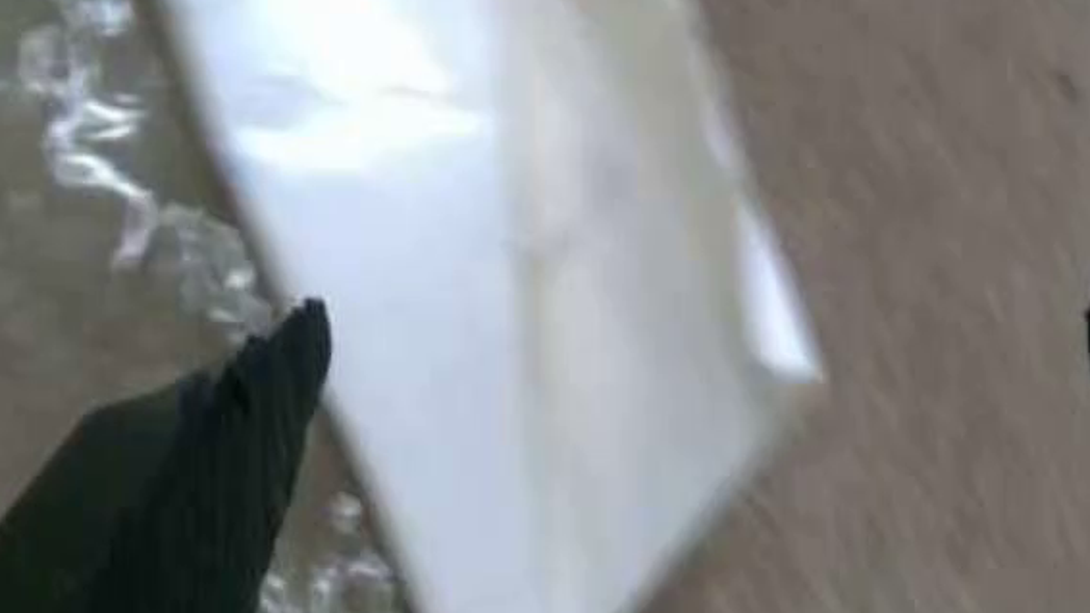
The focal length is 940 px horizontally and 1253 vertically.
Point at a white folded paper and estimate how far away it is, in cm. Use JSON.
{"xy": [484, 224], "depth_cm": 21.2}
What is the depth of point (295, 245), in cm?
19.8
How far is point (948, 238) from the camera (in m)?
0.287
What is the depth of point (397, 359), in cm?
20.6
